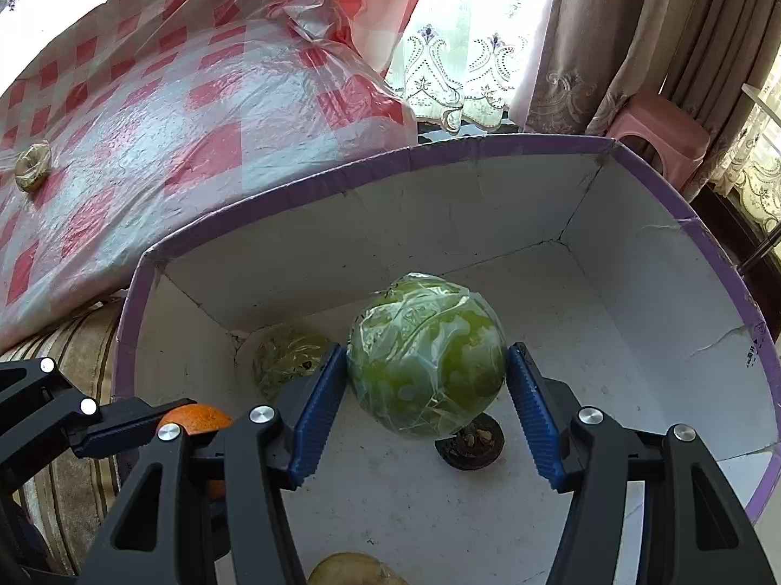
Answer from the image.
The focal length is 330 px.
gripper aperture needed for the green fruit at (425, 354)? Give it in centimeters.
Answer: 5.2 cm.
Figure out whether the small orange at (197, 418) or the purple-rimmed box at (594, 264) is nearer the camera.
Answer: The small orange.
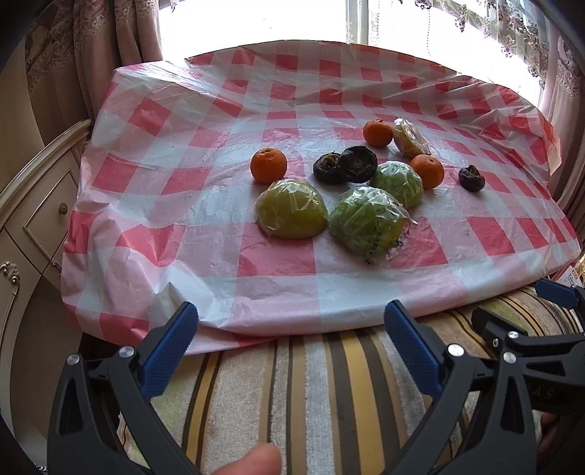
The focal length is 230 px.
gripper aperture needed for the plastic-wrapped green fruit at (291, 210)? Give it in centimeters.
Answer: 5.9 cm.
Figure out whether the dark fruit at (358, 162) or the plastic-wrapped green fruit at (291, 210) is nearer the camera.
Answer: The plastic-wrapped green fruit.
